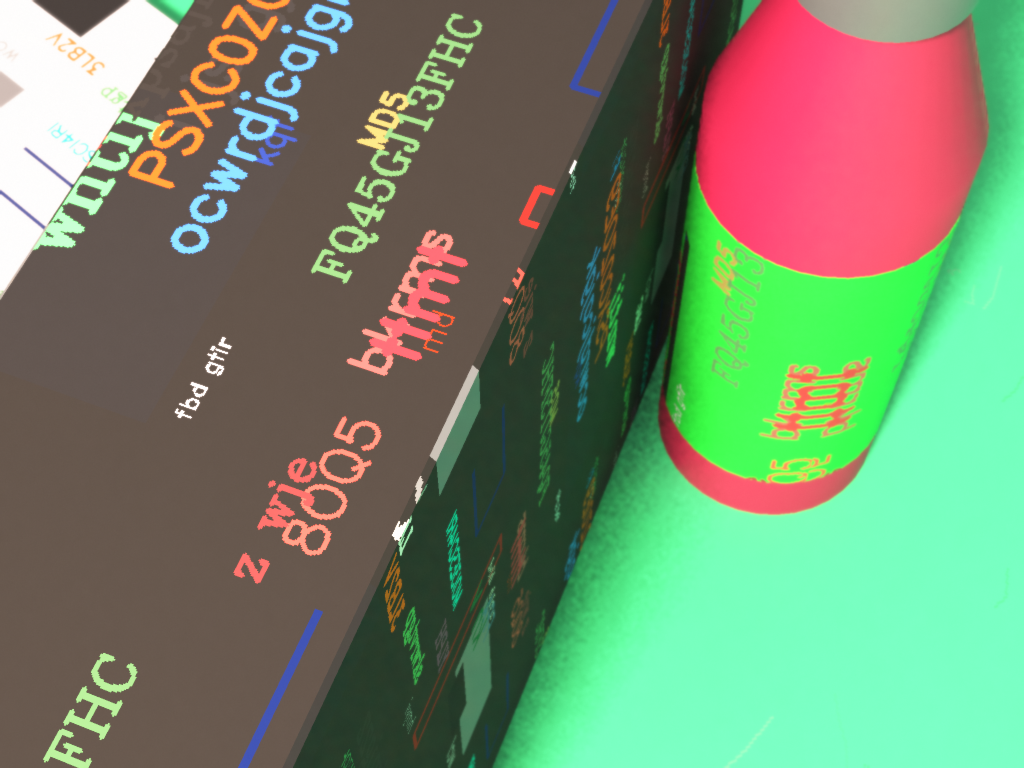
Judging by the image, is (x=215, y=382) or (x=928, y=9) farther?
(x=928, y=9)

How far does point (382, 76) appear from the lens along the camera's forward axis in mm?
218

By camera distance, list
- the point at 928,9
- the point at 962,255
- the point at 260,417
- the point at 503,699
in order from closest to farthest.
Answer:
the point at 260,417 < the point at 928,9 < the point at 503,699 < the point at 962,255

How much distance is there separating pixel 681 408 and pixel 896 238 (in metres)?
0.082

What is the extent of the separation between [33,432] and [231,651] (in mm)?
37

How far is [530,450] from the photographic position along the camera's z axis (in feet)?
0.816

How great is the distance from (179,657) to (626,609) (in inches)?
6.94

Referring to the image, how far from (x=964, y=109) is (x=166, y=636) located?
0.494 ft

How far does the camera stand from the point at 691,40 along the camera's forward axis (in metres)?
0.270

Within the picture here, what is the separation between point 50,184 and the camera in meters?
0.385

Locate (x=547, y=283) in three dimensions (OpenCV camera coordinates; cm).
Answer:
(0.5, -1.3, 21.9)

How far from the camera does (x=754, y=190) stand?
266mm

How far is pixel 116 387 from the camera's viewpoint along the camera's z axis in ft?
0.638

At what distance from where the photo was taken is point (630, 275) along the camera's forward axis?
28.9 cm

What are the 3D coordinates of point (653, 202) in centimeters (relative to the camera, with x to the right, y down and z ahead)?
(2.5, -3.2, 28.8)

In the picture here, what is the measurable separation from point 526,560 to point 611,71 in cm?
9.5

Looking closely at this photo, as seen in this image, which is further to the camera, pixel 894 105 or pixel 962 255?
pixel 962 255

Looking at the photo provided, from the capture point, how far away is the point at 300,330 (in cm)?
19.8

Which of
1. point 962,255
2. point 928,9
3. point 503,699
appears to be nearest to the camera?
point 928,9

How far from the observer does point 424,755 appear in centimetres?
24.6

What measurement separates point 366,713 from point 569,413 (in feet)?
0.287

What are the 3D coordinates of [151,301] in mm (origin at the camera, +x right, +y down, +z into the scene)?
(-44, -10, 200)
